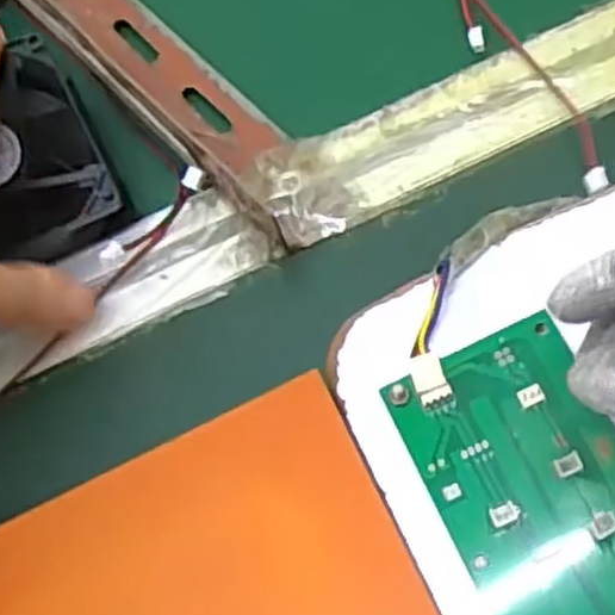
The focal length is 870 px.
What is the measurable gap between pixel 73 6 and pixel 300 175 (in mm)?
143

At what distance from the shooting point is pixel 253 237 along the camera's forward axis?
350 mm

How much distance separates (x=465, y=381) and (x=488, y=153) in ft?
0.36

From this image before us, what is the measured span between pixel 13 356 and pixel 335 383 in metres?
0.14

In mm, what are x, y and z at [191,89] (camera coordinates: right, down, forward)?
(-47, -92, 394)

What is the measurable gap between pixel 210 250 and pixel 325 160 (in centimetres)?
5.9

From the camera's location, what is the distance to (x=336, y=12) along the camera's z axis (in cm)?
54.3

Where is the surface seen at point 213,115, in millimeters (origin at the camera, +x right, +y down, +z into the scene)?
(-37, -80, 384)

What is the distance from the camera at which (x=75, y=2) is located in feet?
1.38

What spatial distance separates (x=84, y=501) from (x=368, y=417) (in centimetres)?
9.8

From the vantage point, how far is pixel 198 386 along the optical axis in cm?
41.1

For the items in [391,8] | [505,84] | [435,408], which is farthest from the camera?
[391,8]

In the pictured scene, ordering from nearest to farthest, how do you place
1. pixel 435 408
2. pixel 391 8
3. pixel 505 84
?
pixel 435 408 < pixel 505 84 < pixel 391 8

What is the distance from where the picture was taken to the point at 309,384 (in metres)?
0.31

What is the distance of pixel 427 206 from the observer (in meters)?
0.35

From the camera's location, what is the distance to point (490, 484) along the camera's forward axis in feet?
0.91

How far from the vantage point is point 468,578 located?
0.882 ft

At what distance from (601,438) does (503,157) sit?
129mm

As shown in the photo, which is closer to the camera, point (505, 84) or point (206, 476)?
point (206, 476)

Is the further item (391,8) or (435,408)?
(391,8)

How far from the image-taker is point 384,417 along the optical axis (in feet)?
0.97

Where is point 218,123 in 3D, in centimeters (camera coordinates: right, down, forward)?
(-3.5, -7.5, 38.1)
